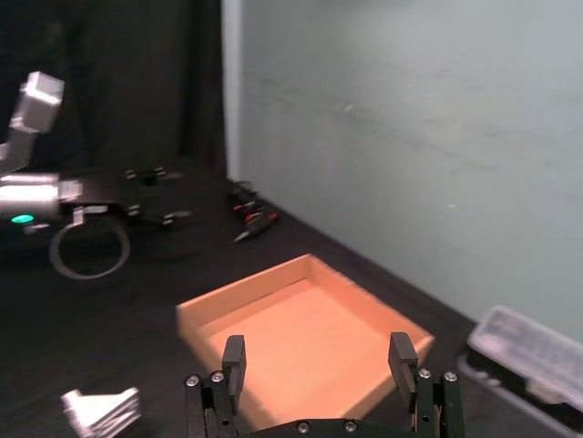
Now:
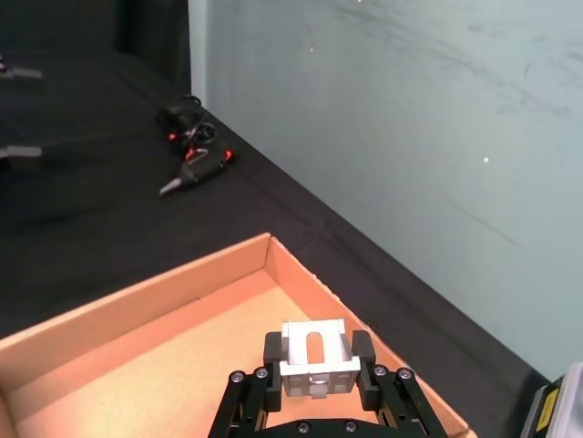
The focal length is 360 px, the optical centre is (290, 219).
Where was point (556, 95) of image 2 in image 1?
[485, 160]
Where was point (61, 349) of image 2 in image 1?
[209, 312]
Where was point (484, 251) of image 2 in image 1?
[464, 275]
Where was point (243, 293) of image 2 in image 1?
[296, 291]
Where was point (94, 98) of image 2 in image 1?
[178, 188]
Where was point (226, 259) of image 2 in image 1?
[285, 269]
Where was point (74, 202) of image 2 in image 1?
[186, 248]
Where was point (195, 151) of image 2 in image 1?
[253, 215]
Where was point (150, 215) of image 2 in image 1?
[232, 253]
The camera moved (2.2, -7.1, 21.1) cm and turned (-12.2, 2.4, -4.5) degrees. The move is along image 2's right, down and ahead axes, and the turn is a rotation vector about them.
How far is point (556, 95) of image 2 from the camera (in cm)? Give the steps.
Same point in image 1: (485, 160)
Lens distortion: small
With the camera's turn undone = (485, 160) rotated by (12.2, -2.4, 4.5) degrees = (483, 95)
Parallax in x = 483 - 556 = -73 px
Pixels from centre = 483 - 290 = 193 px
Depth = (focal length × move right - pixels from centre × move ahead) / parallax = (360 × 2.2 - 193 × 21.1) / (-73) = (792 - 4072.3) / (-73) = -3280.3 / (-73) = 44.9 cm
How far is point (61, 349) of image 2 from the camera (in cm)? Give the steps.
Same point in image 1: (209, 312)
Lens distortion: small
With the camera's turn undone = (209, 312) rotated by (12.2, -2.4, 4.5) degrees = (192, 227)
Parallax in x = 192 - 61 = 131 px
Pixels from centre = 192 - 290 = -98 px
Depth = (focal length × move right - pixels from centre × move ahead) / parallax = (360 × 2.2 - (-98) × 21.1) / 131 = (792 - (-2067.8)) / 131 = 2859.8 / 131 = 21.8 cm
